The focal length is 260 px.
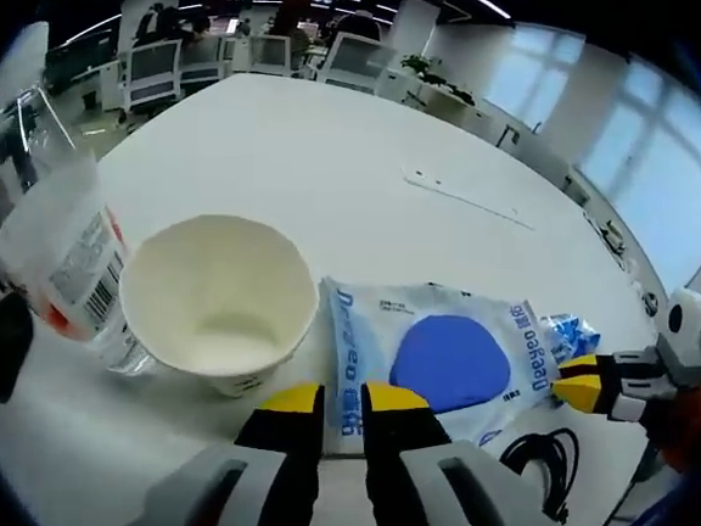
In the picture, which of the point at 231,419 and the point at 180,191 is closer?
the point at 231,419

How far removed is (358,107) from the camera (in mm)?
566

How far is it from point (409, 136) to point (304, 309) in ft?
1.746

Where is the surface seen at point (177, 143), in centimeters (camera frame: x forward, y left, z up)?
(26.9, 23.9, 17.0)

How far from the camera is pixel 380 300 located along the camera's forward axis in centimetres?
17.8

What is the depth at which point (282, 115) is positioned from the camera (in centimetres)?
40.7

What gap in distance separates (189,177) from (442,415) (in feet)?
1.047

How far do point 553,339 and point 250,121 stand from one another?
51.3 cm

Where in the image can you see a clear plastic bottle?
[62, 255]

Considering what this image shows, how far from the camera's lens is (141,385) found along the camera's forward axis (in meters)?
0.101

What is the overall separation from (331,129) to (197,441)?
453 millimetres

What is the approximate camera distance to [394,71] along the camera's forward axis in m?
2.354

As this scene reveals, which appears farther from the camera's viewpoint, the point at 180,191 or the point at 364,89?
the point at 364,89

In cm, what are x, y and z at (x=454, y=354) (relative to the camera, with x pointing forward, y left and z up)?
(16.8, -7.6, -6.6)

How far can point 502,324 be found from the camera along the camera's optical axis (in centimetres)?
20.2

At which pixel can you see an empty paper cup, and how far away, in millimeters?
[219, 300], 109 millimeters

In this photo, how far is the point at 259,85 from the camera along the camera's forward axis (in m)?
0.548

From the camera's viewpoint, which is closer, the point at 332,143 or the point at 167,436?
the point at 167,436

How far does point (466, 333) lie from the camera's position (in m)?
0.184

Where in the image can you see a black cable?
(543, 460)
